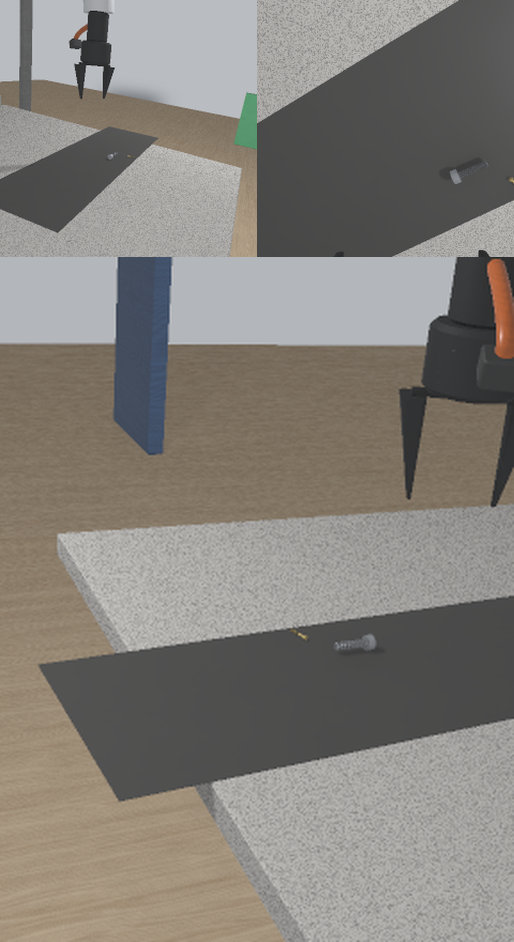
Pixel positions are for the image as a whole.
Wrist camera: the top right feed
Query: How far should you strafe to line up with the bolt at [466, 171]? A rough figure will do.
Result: right by 6 centimetres
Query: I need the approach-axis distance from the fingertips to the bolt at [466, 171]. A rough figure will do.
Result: 17 centimetres
